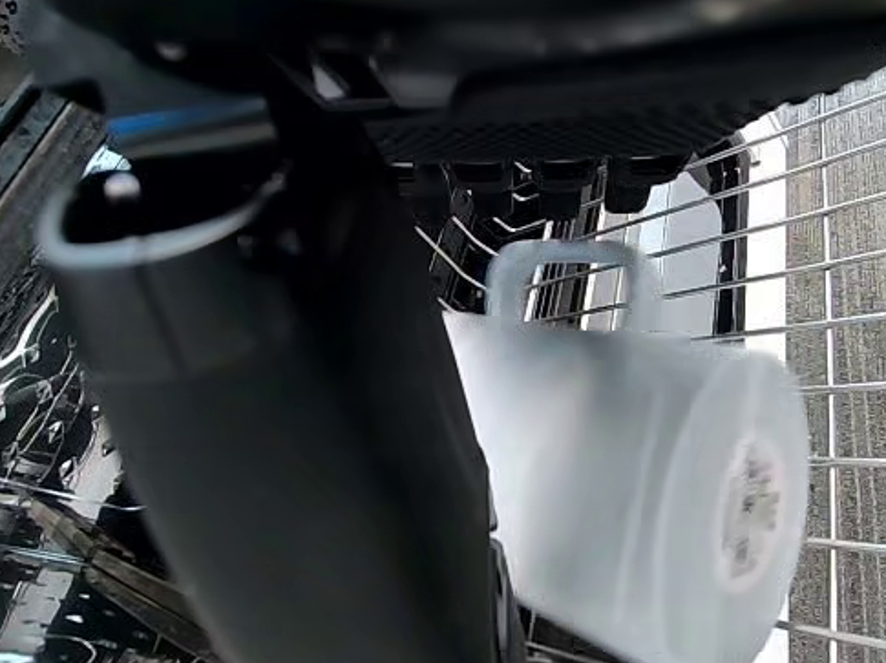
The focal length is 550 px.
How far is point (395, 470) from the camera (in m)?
0.063
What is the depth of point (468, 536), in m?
0.074
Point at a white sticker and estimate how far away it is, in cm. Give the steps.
Pixel: (753, 488)
Opposite edges: (746, 589), (757, 442)
Size in the image = sqrt((757 - 746)**2 + (589 - 442)**2) = 147 px
Real size ~ 3.2 cm
Depth = focal length * real size / size in the image = 550 * 3.2 / 147 = 12.0 cm
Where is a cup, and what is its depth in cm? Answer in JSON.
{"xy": [647, 455], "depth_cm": 11.2}
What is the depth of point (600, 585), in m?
0.109
